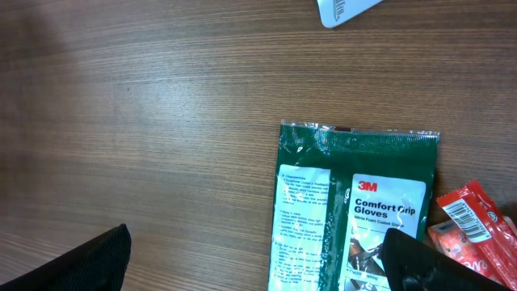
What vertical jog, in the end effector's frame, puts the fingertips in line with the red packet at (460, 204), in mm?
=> Down: 55 millimeters
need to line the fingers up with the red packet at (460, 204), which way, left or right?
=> Right
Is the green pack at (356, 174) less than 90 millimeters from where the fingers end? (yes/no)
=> No
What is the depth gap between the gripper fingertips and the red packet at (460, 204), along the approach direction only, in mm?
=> 94 millimeters
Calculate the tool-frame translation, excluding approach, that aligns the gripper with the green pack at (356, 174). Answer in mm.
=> Right: 91 millimeters, then down: 52 millimeters
